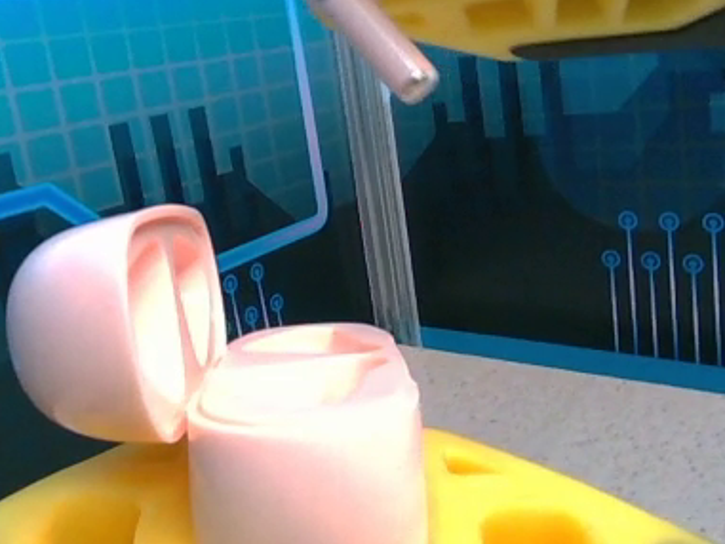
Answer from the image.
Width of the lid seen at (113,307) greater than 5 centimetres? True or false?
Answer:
false
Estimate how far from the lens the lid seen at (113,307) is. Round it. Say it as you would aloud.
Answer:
seven centimetres
